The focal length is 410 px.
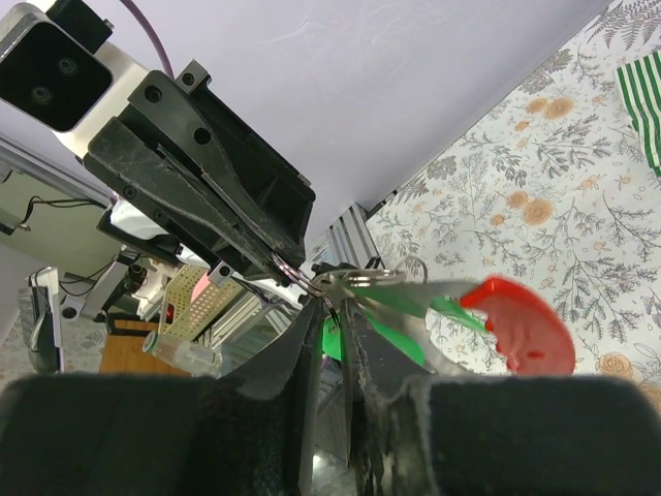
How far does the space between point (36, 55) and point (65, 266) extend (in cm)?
270.5

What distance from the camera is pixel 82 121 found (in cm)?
21.0

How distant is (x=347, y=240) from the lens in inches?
32.00

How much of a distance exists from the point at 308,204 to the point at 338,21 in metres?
0.528

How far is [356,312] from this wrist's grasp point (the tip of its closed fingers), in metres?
0.027

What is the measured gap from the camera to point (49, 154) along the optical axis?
67.0 cm

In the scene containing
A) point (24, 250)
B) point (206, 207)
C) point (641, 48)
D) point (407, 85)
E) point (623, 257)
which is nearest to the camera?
point (206, 207)

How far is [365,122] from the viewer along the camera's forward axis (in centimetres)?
75.0

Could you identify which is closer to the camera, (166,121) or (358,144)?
(166,121)

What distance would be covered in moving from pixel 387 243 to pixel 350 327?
61.9 centimetres

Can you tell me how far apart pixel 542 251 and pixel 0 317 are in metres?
2.509

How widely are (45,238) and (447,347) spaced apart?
253.5 centimetres

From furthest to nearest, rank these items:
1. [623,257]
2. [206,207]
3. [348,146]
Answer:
[348,146] > [623,257] > [206,207]

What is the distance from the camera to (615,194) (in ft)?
1.552

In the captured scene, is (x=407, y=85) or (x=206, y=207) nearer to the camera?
(x=206, y=207)

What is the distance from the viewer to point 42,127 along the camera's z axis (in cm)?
64.4

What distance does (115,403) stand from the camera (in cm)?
3.3

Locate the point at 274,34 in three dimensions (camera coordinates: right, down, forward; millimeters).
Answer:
(-94, -342, 630)

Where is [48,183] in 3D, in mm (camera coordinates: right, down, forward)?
(-490, -118, 684)

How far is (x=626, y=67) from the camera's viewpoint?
533 mm

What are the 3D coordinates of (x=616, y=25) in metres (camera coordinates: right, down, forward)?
(0.420, -0.338, 0.595)

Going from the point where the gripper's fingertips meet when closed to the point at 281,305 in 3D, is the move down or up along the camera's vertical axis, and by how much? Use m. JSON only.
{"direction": "down", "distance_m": 0.100}

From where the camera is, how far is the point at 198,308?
1.054 metres

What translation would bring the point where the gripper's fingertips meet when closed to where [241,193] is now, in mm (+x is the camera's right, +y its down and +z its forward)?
(-40, -44, 27)

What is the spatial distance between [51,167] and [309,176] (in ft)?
1.473

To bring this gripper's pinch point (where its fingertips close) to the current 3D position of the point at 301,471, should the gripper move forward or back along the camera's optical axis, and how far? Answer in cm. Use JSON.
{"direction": "back", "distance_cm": 8.1}

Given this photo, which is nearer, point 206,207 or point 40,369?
point 206,207
